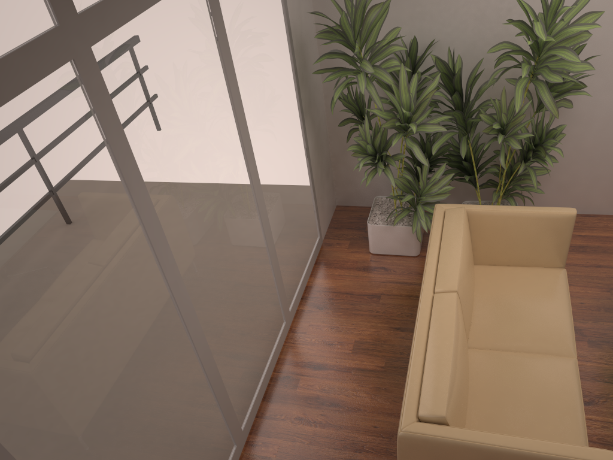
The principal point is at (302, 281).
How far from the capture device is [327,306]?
409cm

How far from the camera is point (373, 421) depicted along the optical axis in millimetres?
3278

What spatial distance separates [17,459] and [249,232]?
1825mm

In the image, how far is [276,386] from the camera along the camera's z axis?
3587 mm

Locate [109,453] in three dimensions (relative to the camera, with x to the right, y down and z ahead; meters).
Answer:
(-0.73, 0.65, 1.99)

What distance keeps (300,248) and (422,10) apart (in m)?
1.91

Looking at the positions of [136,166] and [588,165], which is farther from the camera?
[588,165]

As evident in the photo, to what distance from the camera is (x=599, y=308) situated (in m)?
3.69

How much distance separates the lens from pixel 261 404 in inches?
138

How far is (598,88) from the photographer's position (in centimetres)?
379

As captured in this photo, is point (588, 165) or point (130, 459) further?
point (588, 165)

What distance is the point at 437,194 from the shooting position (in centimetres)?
388

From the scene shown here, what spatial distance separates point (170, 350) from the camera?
7.72ft

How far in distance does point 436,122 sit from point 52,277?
8.86ft

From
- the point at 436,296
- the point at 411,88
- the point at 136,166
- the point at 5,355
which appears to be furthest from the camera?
the point at 411,88

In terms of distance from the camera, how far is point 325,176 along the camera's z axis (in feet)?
15.2

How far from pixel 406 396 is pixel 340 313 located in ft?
5.28

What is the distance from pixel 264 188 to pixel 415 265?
1.60 m

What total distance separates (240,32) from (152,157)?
43.5 inches

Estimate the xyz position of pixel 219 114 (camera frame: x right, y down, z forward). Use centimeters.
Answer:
(-41, -83, 264)

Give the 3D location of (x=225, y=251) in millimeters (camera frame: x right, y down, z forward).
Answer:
(-409, -161, 2821)

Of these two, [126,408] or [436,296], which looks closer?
[126,408]

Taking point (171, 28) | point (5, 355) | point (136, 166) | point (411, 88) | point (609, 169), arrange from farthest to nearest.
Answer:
point (609, 169) → point (411, 88) → point (171, 28) → point (136, 166) → point (5, 355)
